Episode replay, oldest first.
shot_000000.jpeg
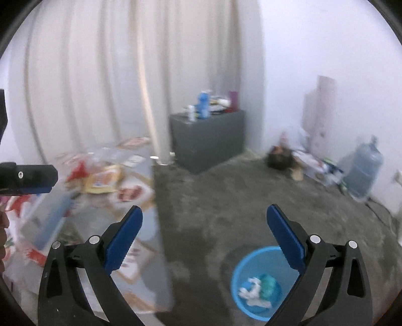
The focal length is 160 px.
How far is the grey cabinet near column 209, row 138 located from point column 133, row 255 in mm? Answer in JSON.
{"result_mm": 951}
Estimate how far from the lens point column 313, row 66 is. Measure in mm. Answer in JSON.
{"result_mm": 954}
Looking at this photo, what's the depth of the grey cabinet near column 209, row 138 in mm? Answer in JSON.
{"result_mm": 1061}
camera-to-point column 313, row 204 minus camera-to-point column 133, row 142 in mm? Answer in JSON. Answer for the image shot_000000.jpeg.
{"result_mm": 236}
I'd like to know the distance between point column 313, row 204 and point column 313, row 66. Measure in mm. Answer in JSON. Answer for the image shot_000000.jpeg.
{"result_mm": 1240}
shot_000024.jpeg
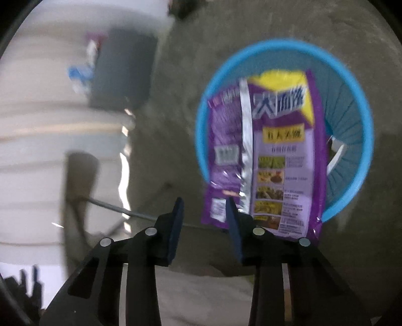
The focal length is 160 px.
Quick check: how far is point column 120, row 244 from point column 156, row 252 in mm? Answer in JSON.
{"result_mm": 22}
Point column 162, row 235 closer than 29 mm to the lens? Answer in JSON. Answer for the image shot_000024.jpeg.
{"result": false}
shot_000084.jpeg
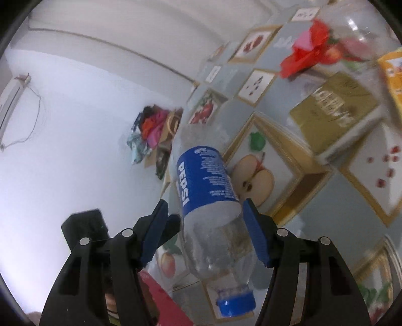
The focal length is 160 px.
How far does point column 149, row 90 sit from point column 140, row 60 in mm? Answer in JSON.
{"result_mm": 300}
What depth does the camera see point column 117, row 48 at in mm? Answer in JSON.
{"result_mm": 810}
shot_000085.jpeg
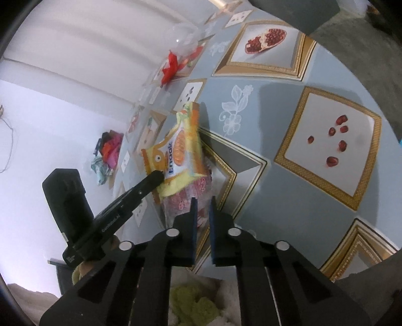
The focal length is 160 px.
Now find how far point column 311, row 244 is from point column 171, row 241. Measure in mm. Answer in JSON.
{"result_mm": 87}
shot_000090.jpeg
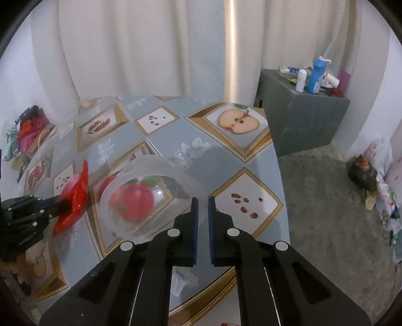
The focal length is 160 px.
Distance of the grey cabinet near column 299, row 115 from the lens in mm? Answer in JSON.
{"result_mm": 601}
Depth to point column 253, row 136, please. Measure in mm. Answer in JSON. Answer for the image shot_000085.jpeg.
{"result_mm": 131}
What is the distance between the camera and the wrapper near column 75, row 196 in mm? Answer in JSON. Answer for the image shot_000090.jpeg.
{"result_mm": 122}
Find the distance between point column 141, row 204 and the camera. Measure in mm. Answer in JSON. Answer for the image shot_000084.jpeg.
{"result_mm": 1447}
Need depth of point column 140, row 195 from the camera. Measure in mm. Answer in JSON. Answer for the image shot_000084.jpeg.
{"result_mm": 1437}
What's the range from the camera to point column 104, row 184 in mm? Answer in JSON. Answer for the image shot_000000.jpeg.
{"result_mm": 294}
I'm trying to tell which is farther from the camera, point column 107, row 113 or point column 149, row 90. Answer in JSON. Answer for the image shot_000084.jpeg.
{"result": "point column 107, row 113"}
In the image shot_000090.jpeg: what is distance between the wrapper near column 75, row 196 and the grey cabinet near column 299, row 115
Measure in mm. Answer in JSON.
{"result_mm": 799}
